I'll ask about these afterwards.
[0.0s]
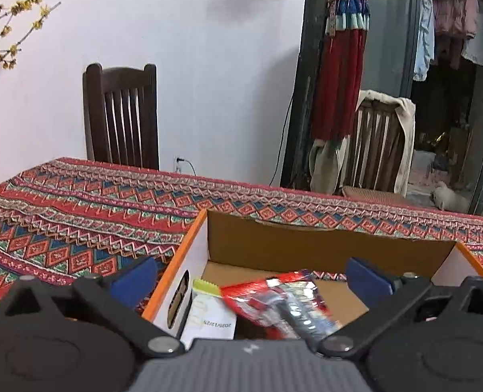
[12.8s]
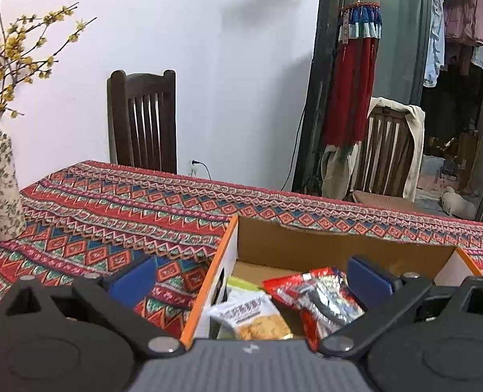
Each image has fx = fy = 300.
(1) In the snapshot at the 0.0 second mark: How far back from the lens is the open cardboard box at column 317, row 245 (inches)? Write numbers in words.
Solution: Thirteen inches.
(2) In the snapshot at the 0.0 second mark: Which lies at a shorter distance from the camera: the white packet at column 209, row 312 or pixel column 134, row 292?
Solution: Pixel column 134, row 292.
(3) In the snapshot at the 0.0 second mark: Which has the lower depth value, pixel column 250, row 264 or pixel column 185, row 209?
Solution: Pixel column 250, row 264.
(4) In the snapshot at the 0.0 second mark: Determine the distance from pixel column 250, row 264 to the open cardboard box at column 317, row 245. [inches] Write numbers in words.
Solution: Three inches.
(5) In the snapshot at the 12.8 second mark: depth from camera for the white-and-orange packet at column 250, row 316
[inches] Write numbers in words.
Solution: Eleven inches.
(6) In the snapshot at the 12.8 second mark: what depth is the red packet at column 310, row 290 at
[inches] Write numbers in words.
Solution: Twelve inches.
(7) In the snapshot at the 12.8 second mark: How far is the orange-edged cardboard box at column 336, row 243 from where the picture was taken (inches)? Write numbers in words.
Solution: Fifteen inches.
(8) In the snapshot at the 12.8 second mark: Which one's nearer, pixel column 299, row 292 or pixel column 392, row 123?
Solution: Pixel column 299, row 292.
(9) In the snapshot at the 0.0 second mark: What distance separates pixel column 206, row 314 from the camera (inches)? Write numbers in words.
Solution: Ten inches.
